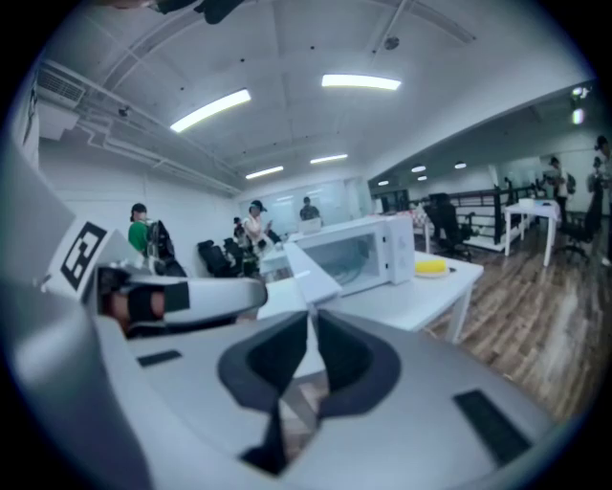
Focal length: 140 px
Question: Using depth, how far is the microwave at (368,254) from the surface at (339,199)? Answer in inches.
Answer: ~215.7 in

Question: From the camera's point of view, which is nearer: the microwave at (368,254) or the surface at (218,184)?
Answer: The microwave at (368,254) is nearer.

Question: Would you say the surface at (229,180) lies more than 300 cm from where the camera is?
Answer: Yes

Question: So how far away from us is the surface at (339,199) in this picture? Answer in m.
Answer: The depth is 5.662 m.

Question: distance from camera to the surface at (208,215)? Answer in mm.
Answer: I'd estimate 3796 mm.

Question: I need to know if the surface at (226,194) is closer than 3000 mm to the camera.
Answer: No

